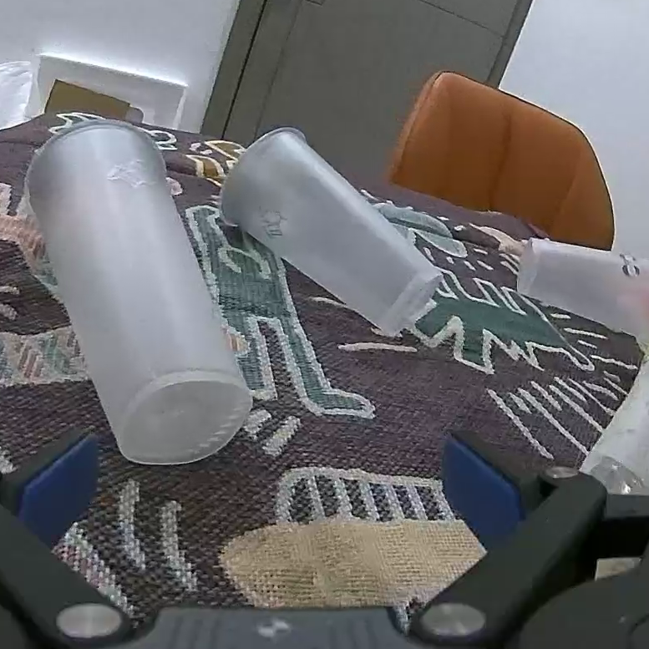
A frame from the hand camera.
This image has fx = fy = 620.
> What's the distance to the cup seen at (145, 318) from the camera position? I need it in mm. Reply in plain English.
Approximately 240 millimetres.
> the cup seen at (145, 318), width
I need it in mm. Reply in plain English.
61 millimetres wide.
